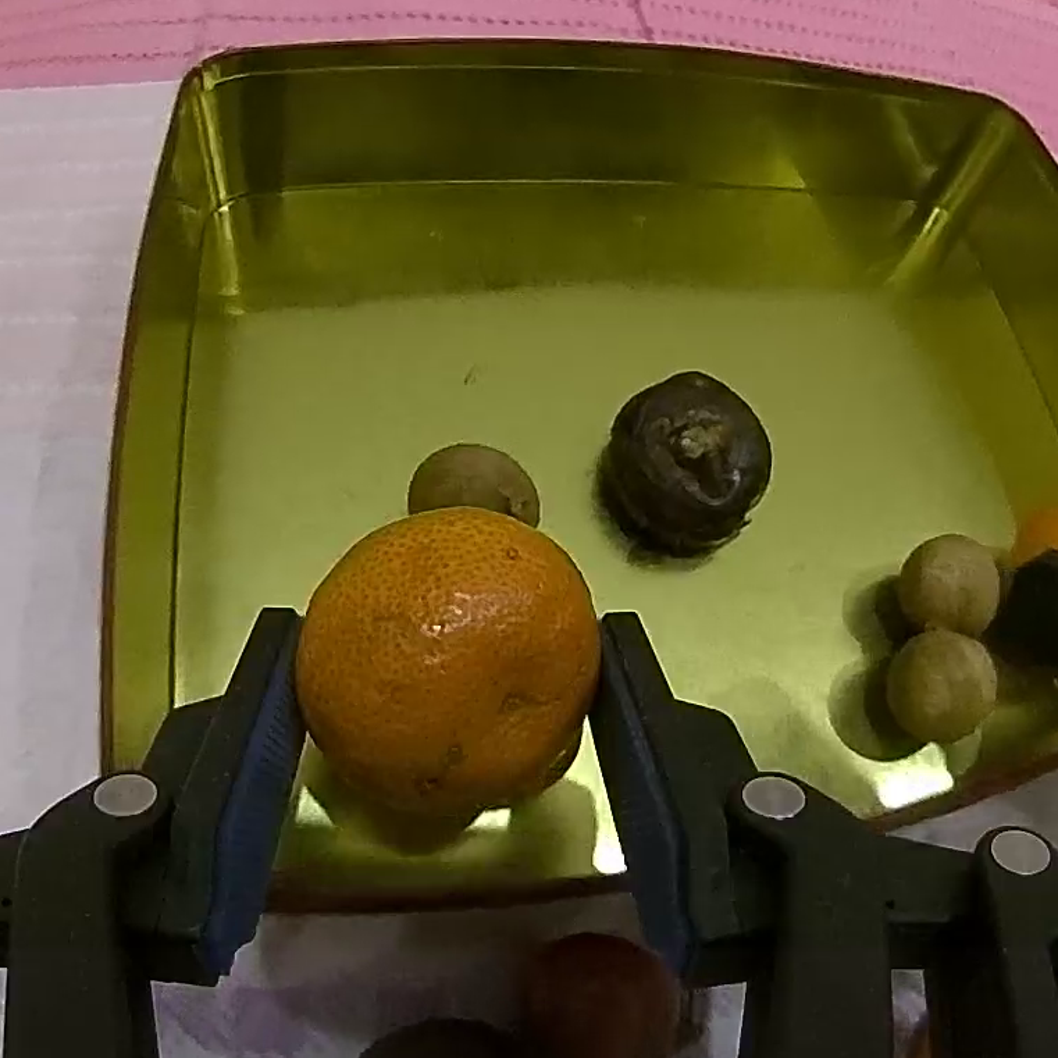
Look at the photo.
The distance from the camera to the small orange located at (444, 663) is 3.8 in.
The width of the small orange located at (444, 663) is 1.5 in.
